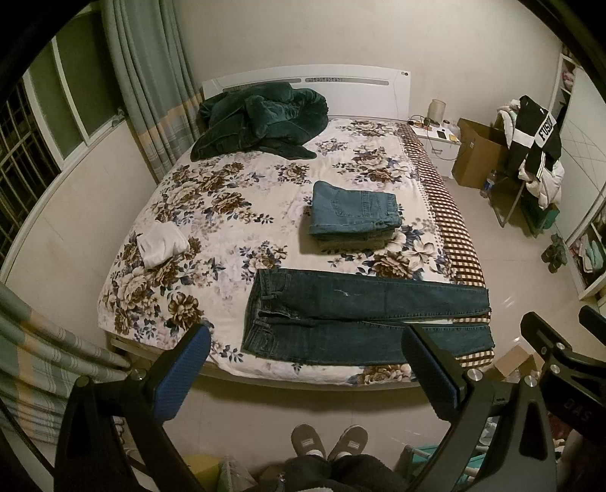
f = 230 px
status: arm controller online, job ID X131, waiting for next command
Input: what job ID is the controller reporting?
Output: X131
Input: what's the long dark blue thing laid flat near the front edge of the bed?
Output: It's a pair of jeans.
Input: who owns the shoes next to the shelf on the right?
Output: Can't tell from the photo.
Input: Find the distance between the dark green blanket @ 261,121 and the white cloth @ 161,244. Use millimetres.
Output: 888 mm.
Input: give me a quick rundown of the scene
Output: It's a bedroom seen from above the foot of a bed, with clothing laid out on a floral cover. Curtains and a window are on the left, and a nightstand, a box and a chair piled with clothes are on the right. Someone's feet and dark gripper arms show at the bottom.
